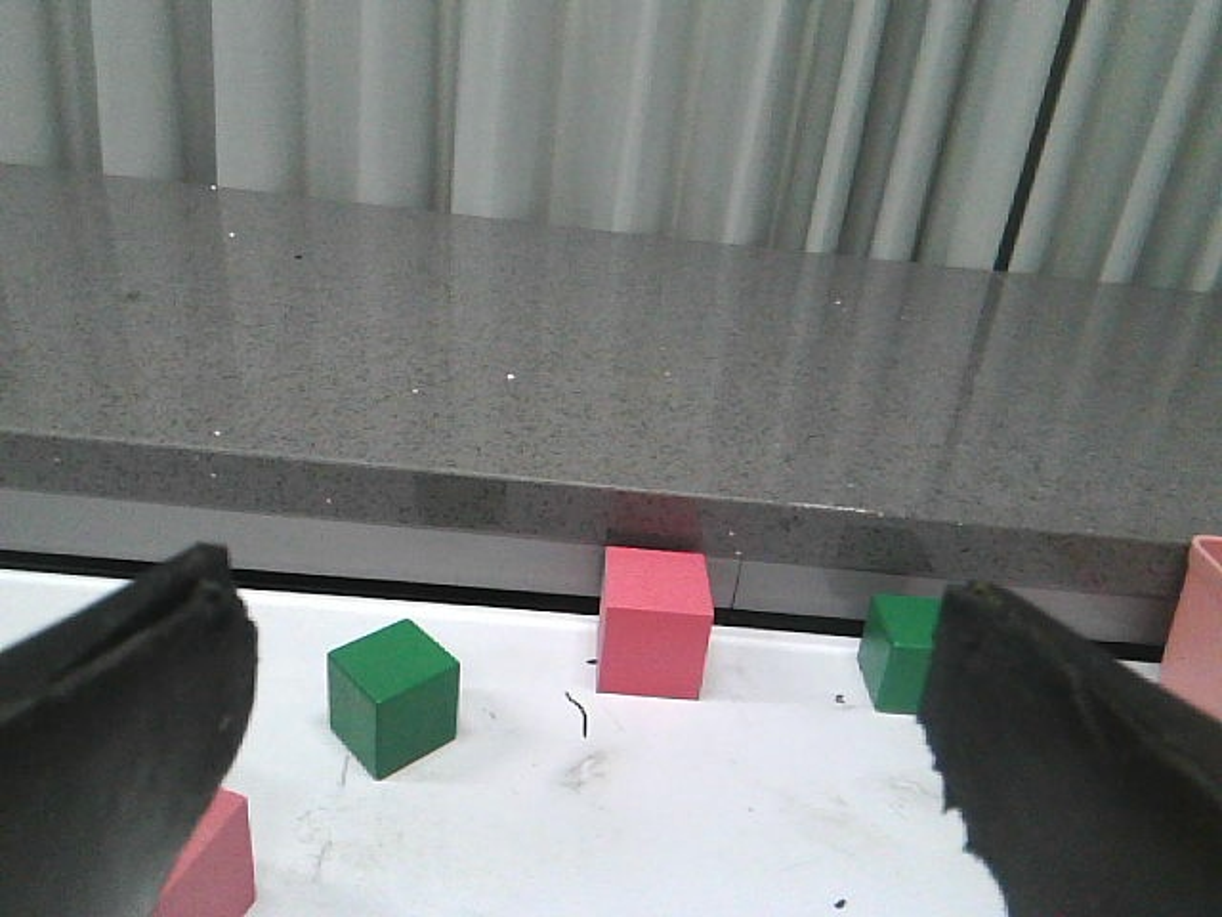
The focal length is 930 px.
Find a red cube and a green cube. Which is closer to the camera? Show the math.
Red cube: at (655, 612), depth ≈ 50.7 cm
Green cube: at (392, 679), depth ≈ 45.7 cm
Depths: 45.7 < 50.7
Closer to the camera: green cube
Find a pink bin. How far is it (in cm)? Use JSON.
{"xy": [1190, 677], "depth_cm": 54.8}
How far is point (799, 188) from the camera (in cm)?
114.3
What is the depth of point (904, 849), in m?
0.46
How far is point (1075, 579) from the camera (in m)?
0.58
